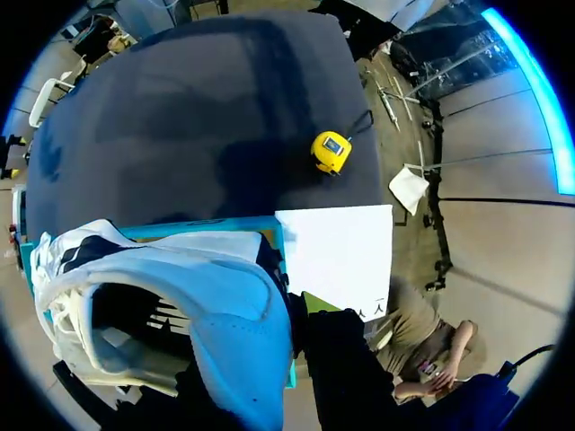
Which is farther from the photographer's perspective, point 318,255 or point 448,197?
point 448,197

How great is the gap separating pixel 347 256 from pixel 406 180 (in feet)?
3.821

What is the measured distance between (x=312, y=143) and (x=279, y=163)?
0.078 m

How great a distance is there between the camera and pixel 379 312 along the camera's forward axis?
0.396 m

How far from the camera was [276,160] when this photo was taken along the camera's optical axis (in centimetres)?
34.7

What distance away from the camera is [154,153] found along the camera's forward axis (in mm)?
316

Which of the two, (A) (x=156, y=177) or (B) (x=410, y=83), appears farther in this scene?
(B) (x=410, y=83)

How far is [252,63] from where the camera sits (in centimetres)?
32.4

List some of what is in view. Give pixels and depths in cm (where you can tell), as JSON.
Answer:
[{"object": "shoe", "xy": [180, 297]}, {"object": "white sheet", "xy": [335, 261], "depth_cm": 37.3}, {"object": "worktop", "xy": [207, 108], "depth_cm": 32.3}, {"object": "yellow tape measure", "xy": [330, 150], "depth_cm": 30.5}]

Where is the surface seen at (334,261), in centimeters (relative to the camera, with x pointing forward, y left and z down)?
(37.3, -10.0, 8.6)

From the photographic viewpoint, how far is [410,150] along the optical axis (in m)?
1.190

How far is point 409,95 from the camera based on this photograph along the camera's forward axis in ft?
3.691

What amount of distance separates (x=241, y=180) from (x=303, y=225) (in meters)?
0.145

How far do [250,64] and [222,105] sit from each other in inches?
5.19

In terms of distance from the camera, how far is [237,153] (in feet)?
1.110

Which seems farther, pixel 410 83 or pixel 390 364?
pixel 410 83

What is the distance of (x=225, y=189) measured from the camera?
0.341 m

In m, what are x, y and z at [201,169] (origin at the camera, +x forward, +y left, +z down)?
(0.333, 0.162, -0.098)
